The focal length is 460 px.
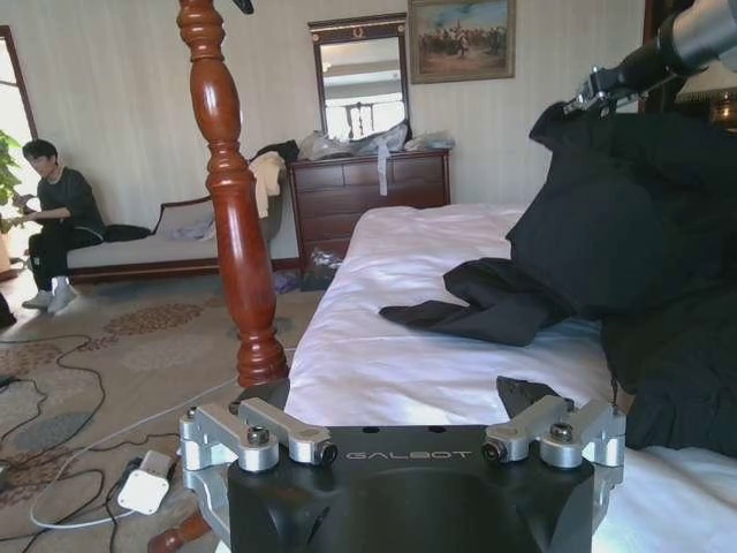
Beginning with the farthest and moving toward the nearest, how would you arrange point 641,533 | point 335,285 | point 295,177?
point 295,177, point 335,285, point 641,533

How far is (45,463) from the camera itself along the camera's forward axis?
1.435m

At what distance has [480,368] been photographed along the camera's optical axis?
0.454 m

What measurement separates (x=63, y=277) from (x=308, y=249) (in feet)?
5.836

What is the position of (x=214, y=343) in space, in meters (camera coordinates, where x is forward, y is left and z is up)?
(2.352, 0.813, -0.320)

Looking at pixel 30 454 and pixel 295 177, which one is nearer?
pixel 30 454

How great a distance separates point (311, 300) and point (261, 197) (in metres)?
0.774

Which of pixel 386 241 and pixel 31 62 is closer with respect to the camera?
pixel 386 241

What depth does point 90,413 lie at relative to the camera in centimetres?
173.2

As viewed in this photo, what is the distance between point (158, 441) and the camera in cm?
150.7

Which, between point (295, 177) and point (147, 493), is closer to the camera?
point (147, 493)

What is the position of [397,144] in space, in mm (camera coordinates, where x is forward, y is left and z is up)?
(3315, -195, 1007)

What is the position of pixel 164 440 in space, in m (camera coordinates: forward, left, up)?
(1.511, 0.695, -0.532)

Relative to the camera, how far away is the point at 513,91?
3603 mm

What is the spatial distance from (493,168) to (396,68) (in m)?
1.117

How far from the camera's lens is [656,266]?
41.9 cm

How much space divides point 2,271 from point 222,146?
5.036m

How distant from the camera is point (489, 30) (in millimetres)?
3480

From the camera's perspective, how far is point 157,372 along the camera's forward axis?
2.053 metres

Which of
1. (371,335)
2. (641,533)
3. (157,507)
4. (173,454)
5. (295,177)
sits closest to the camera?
(641,533)

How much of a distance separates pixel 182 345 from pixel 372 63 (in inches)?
100.31

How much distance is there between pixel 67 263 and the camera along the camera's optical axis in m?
3.265

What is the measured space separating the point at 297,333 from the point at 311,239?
118.9 centimetres
